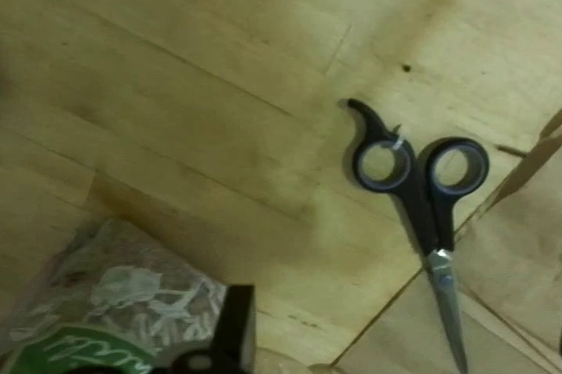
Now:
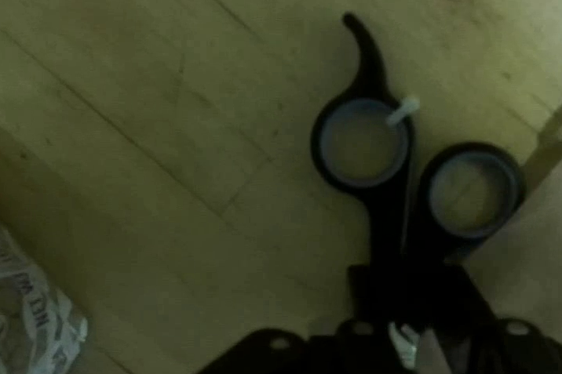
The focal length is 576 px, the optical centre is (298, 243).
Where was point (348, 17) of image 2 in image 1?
[350, 101]
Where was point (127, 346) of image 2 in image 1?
[259, 299]
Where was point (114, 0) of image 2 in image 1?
[205, 115]
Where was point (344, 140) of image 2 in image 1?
[361, 164]
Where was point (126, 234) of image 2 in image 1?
[244, 240]
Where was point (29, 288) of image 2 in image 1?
[208, 290]
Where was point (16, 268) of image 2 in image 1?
[198, 282]
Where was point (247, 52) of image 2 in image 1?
[292, 128]
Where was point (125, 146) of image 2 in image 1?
[232, 194]
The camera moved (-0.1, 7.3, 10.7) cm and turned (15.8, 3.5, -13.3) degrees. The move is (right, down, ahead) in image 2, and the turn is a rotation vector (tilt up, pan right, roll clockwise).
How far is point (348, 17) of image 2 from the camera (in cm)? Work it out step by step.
In image 1: (350, 101)
Lens distortion: small
Corrected for the turn = (350, 101) rotated by (-15.8, -3.5, 13.3) degrees = (326, 273)
Parallax in y = 273 − 17 = 256 px
Pixels from centre = 273 − 243 = 30 px
Depth = (focal length × move down − pixels from centre × move ahead) ÷ parallax = (576 × 7.3 − 30 × 10.7) ÷ 256 = (4204.8 − 321) ÷ 256 = 3883.8 ÷ 256 = 15.2 cm
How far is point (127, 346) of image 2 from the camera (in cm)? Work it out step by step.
In image 1: (259, 299)
Lens distortion: small
Corrected for the turn = (259, 299) rotated by (-15.8, -3.5, 13.3) degrees = (188, 452)
Parallax in y = 452 − 346 = 106 px
Pixels from centre = 452 − 243 = 209 px
Depth = (focal length × move down − pixels from centre × move ahead) ÷ parallax = (576 × 7.3 − 209 × 10.7) ÷ 106 = (4204.8 − 2236.3) ÷ 106 = 1968.5 ÷ 106 = 18.6 cm
